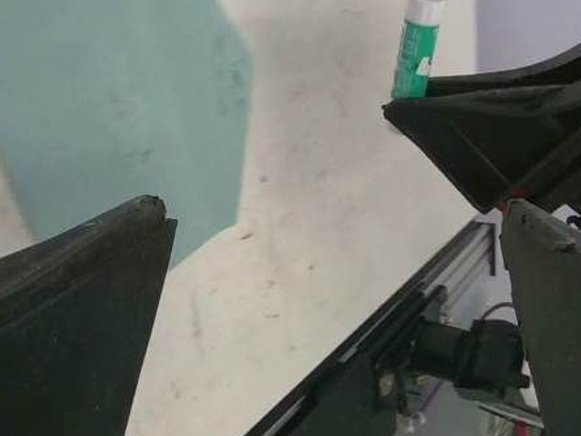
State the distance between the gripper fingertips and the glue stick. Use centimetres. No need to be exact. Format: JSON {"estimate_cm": 18}
